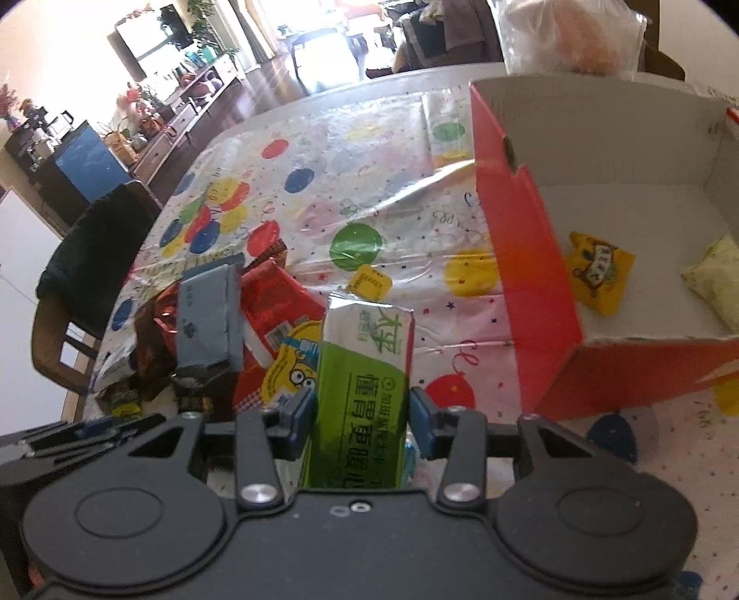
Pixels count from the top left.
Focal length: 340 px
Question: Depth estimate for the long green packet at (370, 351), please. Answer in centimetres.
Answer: 12.8 centimetres

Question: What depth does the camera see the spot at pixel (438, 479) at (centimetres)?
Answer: 17.2 centimetres

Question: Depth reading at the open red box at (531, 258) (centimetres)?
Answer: 14.0 centimetres

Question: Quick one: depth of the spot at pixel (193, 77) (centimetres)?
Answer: 261.8 centimetres

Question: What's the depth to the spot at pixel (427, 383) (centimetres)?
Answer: 20.9 centimetres

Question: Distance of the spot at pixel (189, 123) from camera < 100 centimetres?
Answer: no

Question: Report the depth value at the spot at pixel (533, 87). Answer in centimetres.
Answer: 19.0 centimetres

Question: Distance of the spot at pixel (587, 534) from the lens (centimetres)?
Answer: 3.9 centimetres

